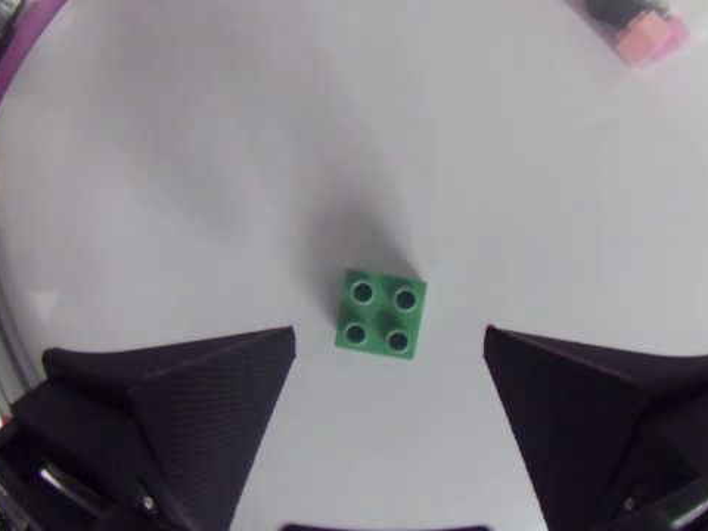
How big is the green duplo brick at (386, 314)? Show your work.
Actual size ≈ 3.1 cm
Edge pixels: (339, 306), (419, 321)
Size in pixels = sqrt((419 - 339)^2 + (321 - 306)^2) = 81 px
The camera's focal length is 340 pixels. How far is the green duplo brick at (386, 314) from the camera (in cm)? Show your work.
Depth = focal length * actual size / size in pixels = 340 * 3.1 / 81 = 13.0 cm
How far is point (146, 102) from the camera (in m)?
0.151
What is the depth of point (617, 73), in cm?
15.6
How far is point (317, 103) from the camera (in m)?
0.151
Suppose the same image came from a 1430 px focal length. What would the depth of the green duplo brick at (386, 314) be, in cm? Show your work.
Depth = focal length * actual size / size in pixels = 1430 * 3.1 / 81 = 54.7 cm
